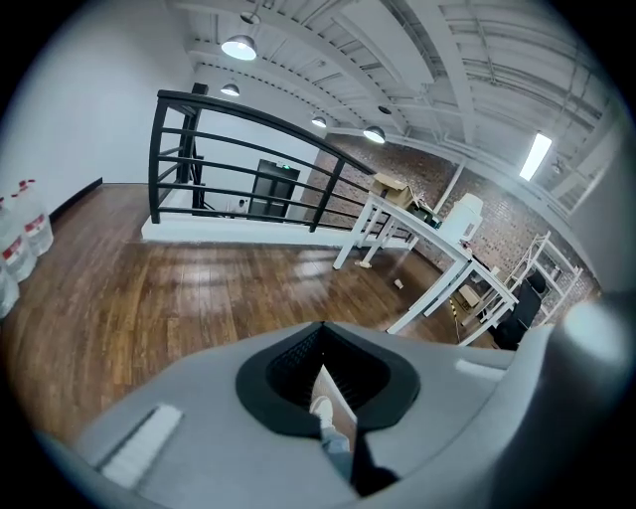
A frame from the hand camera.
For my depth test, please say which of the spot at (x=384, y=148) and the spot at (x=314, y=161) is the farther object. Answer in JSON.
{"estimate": "spot at (x=314, y=161)"}

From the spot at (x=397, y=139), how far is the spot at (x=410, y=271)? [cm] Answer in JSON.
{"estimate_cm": 383}

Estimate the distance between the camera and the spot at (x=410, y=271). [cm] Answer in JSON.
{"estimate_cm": 219}

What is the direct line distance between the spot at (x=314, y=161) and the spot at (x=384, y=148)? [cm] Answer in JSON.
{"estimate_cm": 337}

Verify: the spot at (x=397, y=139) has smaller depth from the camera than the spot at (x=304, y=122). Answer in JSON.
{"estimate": true}

